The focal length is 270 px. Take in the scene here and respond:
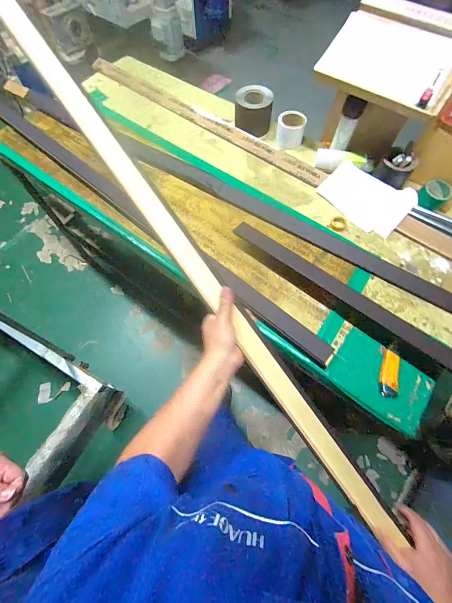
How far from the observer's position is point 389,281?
86.2cm

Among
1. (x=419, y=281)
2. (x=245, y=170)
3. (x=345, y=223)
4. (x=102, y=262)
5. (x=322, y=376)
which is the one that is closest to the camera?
(x=322, y=376)

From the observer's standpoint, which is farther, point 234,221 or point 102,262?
point 102,262

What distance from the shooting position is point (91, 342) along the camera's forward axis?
6.096 ft

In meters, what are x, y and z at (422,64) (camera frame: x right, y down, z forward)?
(0.568, -0.684, 0.792)

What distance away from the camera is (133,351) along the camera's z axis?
1.88 metres

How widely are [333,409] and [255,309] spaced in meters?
0.34

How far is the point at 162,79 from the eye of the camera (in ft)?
4.24

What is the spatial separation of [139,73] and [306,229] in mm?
1170

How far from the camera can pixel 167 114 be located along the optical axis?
1.22 meters

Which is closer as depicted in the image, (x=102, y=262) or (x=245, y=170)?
(x=245, y=170)

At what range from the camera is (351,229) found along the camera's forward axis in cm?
95.6

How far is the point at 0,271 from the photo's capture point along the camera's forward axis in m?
1.93

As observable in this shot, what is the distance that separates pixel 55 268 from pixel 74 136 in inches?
40.14

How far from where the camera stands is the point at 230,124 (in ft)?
3.81

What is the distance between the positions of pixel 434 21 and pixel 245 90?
617mm

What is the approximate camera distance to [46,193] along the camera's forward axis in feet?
5.01

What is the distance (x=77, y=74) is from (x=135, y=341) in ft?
6.28

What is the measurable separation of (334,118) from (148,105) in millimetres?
825

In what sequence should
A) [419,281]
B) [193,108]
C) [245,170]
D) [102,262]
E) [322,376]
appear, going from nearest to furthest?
[322,376] → [419,281] → [245,170] → [193,108] → [102,262]

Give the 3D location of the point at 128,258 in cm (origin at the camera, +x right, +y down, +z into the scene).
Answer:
(-59.7, -26.4, 167.3)

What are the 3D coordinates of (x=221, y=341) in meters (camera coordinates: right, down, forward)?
(-0.007, 0.070, 0.475)

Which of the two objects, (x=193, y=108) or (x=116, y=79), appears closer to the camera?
(x=193, y=108)
